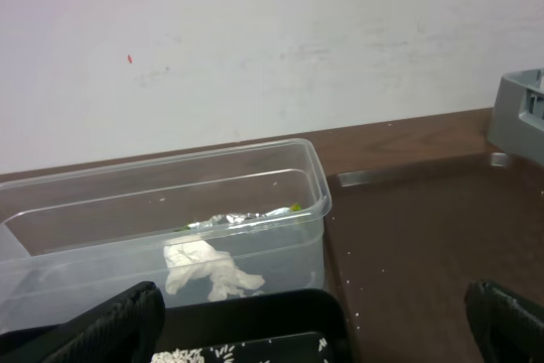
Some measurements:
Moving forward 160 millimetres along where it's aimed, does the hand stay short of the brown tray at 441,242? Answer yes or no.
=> yes
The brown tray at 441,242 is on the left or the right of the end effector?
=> right
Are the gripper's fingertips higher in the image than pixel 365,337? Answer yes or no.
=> yes
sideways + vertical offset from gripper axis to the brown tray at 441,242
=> 134 millimetres to the right / 133 millimetres down
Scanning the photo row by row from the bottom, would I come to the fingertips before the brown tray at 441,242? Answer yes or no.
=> yes
